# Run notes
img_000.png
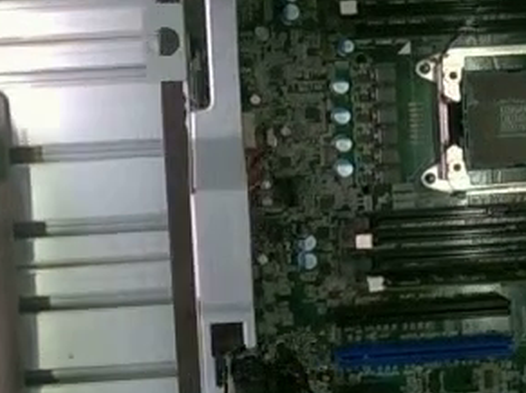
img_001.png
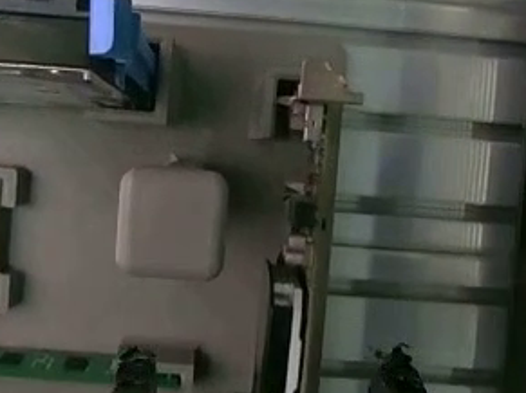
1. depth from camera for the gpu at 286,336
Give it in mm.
259
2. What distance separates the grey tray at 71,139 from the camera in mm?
321
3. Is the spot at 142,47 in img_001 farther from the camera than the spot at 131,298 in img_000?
no
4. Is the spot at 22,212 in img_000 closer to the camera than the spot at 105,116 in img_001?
no
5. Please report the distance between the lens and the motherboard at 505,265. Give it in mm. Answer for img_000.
372
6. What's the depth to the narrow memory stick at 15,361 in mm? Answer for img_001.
312
